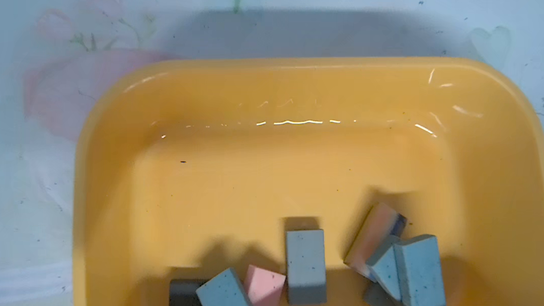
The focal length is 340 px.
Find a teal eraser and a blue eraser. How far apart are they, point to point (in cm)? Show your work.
Teal eraser: pixel (305, 241), depth ≈ 21.5 cm
Blue eraser: pixel (224, 300), depth ≈ 19.5 cm
Gap across the image ≈ 5.6 cm
Depth gap = 21.5 - 19.5 = 2.0 cm
Straight-line distance = √(gap across the image² + depth gap²) = √(5.6² + 2.0²) = 5.9 cm
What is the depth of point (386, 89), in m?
0.204
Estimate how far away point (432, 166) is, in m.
0.241
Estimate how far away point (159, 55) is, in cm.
23.4
